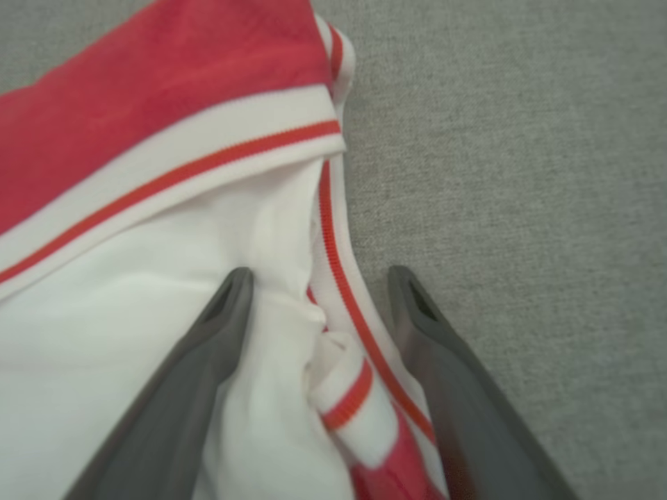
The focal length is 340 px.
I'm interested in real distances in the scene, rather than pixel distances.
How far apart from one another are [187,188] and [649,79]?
15.6 centimetres

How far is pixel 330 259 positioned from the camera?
0.327ft

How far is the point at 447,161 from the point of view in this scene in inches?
4.29

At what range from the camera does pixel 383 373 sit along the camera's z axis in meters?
0.09

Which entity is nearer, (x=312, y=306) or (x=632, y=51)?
(x=312, y=306)

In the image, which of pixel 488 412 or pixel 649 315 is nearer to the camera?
pixel 488 412

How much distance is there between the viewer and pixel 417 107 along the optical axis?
0.378 ft

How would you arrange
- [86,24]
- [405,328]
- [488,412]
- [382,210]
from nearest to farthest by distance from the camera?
[488,412] < [405,328] < [382,210] < [86,24]

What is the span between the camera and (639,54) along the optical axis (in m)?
0.12

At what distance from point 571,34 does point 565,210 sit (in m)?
0.07

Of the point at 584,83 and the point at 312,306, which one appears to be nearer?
the point at 312,306

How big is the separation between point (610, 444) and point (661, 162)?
8.4 cm

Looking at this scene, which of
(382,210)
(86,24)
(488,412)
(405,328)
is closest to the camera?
(488,412)

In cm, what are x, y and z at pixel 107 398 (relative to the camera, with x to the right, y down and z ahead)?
(-6.5, 4.3, 9.2)

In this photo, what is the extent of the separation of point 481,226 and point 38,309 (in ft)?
0.45

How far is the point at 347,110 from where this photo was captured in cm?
11.5

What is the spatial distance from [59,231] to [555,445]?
157 millimetres

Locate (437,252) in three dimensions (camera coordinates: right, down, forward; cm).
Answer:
(3.0, 0.1, 10.1)

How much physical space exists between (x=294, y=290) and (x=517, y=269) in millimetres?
62

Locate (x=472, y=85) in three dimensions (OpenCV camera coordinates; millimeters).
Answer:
(46, -55, 117)

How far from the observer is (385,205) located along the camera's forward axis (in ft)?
0.34

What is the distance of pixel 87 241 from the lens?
0.336 feet

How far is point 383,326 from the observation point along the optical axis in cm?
9.6
